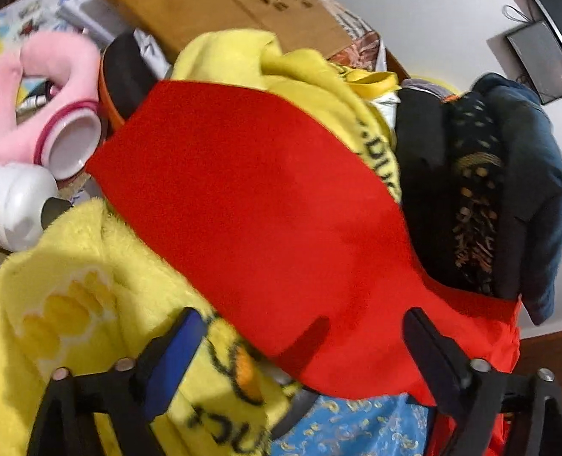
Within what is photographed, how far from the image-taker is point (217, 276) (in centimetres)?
12.0

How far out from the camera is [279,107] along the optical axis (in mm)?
156

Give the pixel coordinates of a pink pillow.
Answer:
(11, 105)

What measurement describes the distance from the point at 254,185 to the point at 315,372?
0.110 meters

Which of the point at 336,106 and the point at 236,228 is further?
the point at 336,106

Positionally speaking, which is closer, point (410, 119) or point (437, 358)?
point (437, 358)

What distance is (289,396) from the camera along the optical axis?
0.134 meters

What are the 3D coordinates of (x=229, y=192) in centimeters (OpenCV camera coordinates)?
(-2.7, -1.8, 13.3)

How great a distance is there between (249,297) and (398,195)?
16.3cm

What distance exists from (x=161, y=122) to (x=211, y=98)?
38mm

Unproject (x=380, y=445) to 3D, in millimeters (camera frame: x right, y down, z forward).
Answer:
(84, 192, 158)

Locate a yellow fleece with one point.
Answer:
(88, 297)

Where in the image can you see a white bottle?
[3, 206]

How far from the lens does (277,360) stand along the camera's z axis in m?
0.124

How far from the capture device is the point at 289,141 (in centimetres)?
15.0

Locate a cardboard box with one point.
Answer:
(216, 2)

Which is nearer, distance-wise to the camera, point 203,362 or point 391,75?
point 203,362

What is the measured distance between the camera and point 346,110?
7.74 inches

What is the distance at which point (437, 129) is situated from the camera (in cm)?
21.5

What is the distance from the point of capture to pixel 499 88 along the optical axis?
17.2cm

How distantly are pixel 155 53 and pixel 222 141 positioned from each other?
0.613 ft
